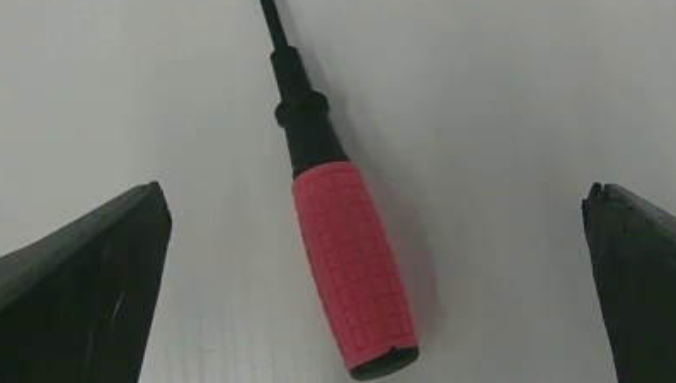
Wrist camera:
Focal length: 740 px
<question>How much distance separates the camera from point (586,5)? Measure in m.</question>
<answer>About 0.209 metres</answer>
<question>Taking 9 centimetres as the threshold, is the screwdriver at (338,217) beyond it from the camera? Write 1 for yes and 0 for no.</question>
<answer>1</answer>
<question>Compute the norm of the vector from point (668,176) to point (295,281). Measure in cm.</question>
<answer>About 10.6 centimetres</answer>
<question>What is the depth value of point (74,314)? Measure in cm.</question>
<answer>About 10.9 centimetres</answer>
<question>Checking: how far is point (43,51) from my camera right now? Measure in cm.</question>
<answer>About 25.0 centimetres</answer>
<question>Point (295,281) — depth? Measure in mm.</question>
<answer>About 212 millimetres</answer>
